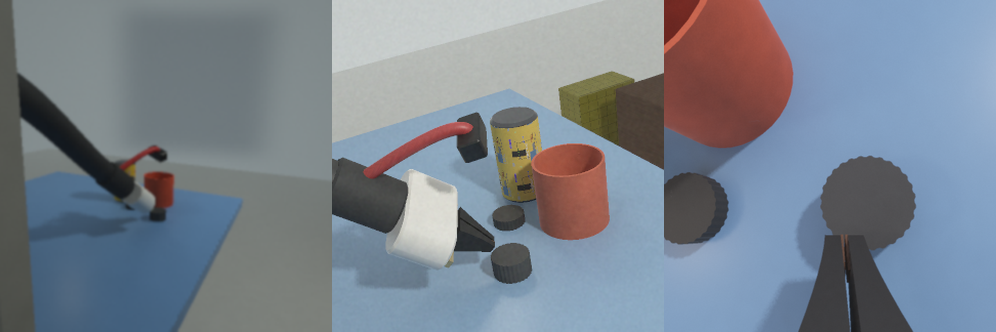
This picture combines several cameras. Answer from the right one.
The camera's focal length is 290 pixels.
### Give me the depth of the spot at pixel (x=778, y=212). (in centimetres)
17.5 centimetres

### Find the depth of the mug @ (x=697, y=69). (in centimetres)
11.6 centimetres

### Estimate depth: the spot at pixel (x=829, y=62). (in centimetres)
18.9 centimetres

